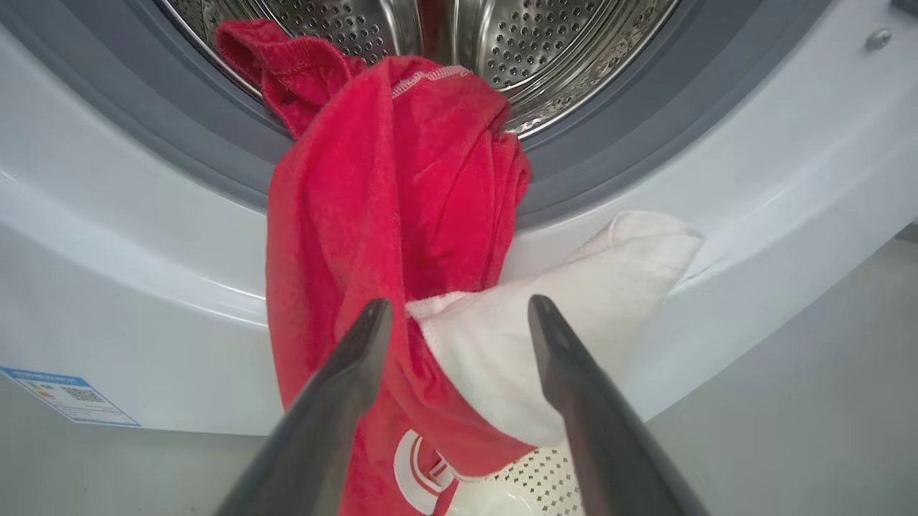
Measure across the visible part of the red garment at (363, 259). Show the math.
True size ≈ 11.7 cm
Endpoints: (267, 277), (512, 233)
Size in pixels = √((512 − 267)² + (277 − 233)²) = 249 px
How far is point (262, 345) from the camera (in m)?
0.224
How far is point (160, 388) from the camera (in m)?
0.267
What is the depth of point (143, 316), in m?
0.197
